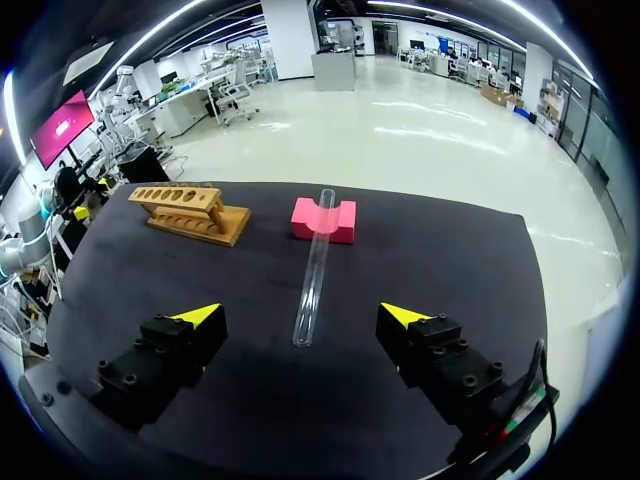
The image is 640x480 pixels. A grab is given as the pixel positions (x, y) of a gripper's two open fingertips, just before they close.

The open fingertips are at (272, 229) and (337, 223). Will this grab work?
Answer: No

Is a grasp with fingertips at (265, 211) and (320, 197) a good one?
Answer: No

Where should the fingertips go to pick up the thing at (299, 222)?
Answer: [[291, 233], [357, 227]]

